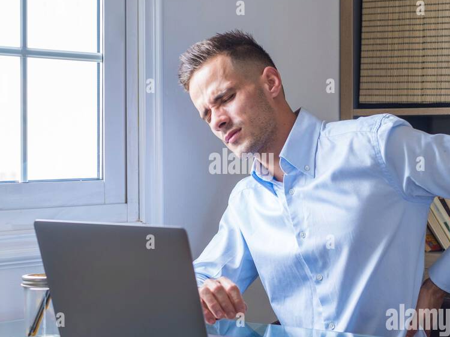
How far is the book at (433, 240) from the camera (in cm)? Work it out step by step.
Edges: (427, 226), (441, 251)
Physical size ~ 8.8 cm
Size in the image = sqrt((441 - 427)**2 + (251 - 226)**2) = 29 px
Focal length ~ 820 px
Depth = focal length * physical size / size in the image = 820 * 8.8 / 29 = 248.8 cm
